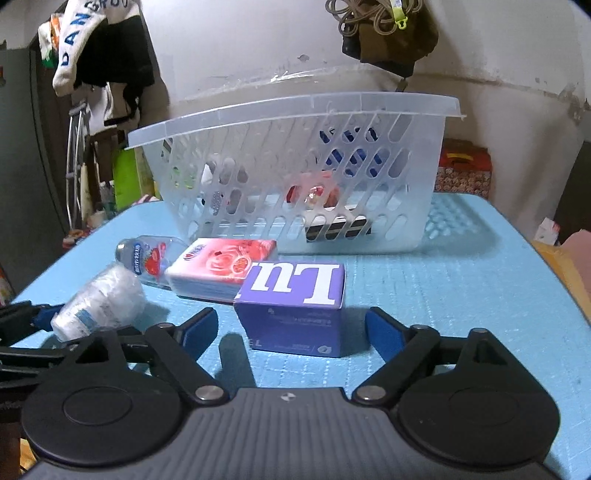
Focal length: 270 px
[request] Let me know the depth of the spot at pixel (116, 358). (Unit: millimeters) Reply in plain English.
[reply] The camera is separated from the spot at pixel (116, 358) by 62 mm.
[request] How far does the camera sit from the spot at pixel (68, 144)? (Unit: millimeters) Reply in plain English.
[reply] Along the camera's viewing axis, the spot at pixel (68, 144) is 1151 mm out.
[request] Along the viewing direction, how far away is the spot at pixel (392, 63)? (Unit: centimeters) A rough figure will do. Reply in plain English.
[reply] The spot at pixel (392, 63) has a depth from the camera of 63 cm.
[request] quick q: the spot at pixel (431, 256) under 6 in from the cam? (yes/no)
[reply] no
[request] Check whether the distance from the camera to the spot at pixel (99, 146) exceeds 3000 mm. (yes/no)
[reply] no
